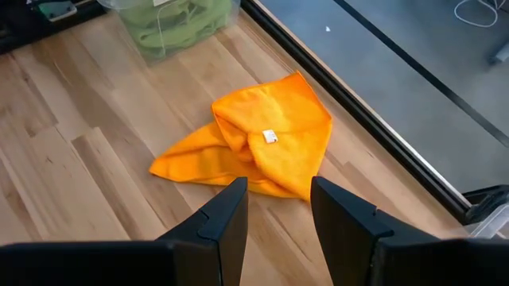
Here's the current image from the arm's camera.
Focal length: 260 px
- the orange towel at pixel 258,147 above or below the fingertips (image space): above
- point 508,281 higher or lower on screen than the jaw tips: lower
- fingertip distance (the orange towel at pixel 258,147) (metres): 0.27
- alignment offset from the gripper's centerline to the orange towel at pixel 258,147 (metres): left 0.01, down 0.08
